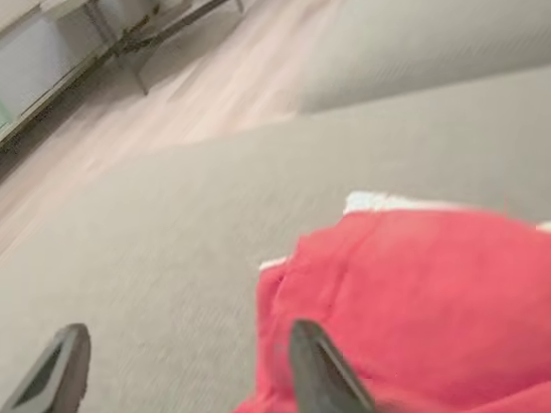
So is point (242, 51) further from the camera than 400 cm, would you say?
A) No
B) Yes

A

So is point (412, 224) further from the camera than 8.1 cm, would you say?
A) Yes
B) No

A

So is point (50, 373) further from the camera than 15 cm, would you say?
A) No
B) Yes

A

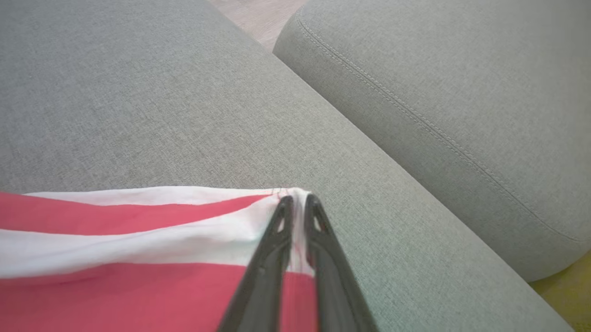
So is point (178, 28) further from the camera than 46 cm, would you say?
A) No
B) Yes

A

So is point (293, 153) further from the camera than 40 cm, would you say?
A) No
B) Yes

A

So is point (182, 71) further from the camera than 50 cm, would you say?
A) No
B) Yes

A

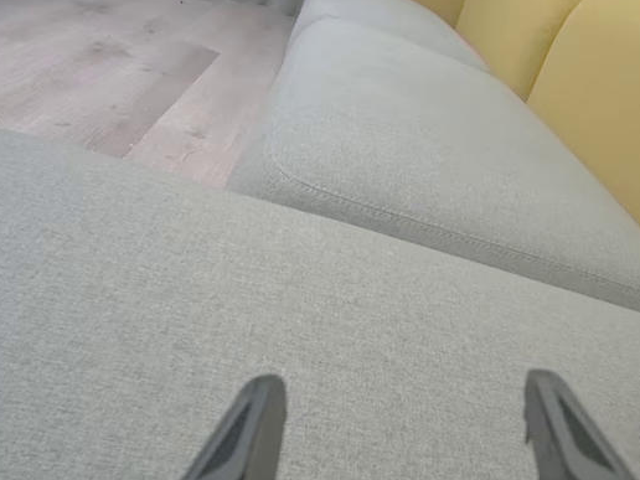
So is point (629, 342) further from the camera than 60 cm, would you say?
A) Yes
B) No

B

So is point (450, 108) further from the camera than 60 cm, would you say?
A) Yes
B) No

A

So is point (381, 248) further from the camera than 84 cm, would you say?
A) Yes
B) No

B

